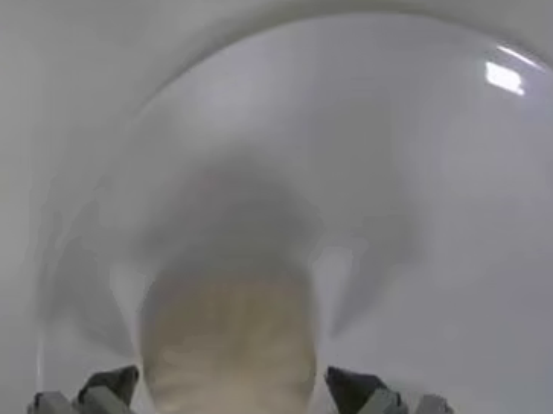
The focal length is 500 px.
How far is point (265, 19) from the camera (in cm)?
25.1
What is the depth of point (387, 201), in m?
0.247
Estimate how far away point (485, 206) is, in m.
0.248
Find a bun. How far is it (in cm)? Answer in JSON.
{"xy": [227, 343], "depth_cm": 26.1}
